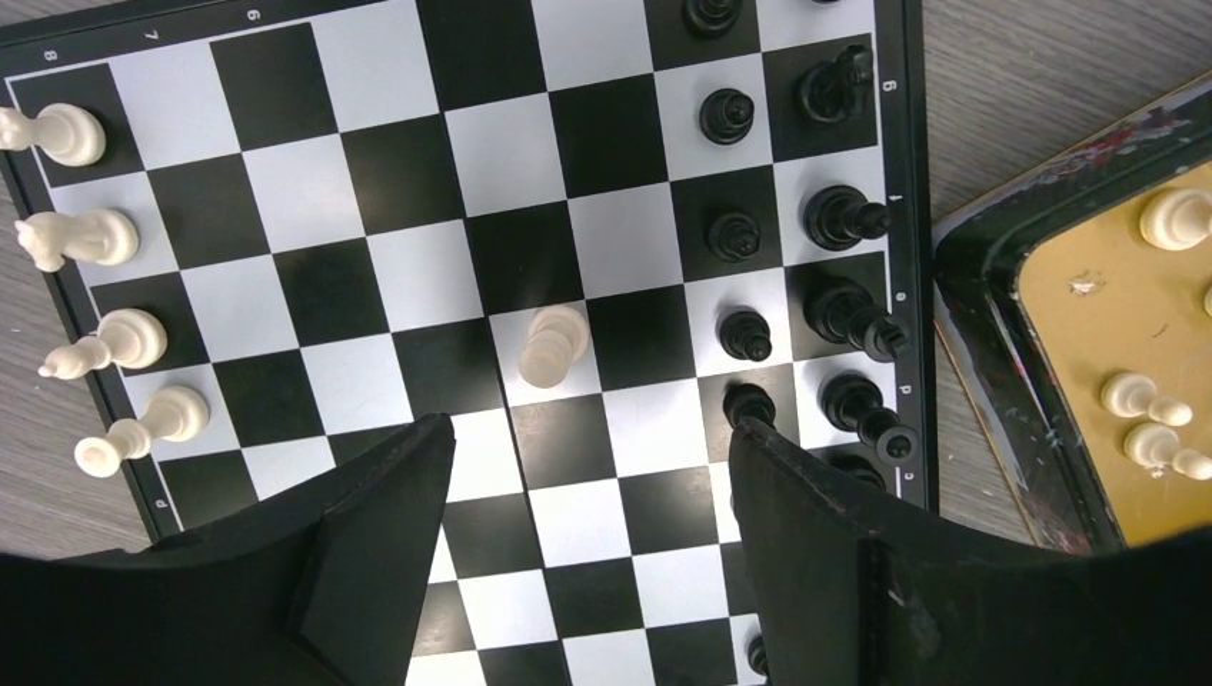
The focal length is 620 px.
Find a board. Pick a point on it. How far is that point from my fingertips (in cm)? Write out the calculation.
Where the fingertips would meet: pixel (585, 425), depth: about 14.9 cm
Board: pixel (398, 170), depth: about 18.8 cm
Forward = object depth - fingertip depth = 18.8 - 14.9 = 3.9 cm
Right of the fingertips: about -5.8 cm
Down from the fingertips: about -7.3 cm
Distance = sqrt(forward^2 + right^2 + down^2) = sqrt(3.9^2 + (-5.8)^2 + (-7.3)^2) = 10.1 cm
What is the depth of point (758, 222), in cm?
18.9
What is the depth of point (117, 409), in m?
0.212
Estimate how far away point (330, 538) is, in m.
0.081
